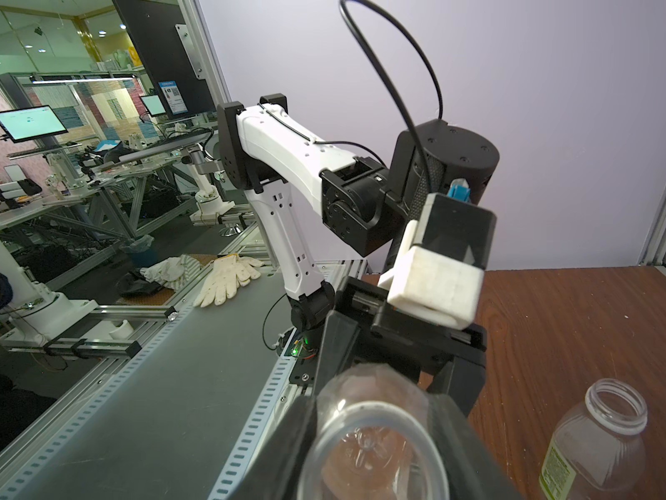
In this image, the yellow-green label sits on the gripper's right.
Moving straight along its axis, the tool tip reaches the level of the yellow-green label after 4.3 inches.
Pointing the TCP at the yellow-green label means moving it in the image down.
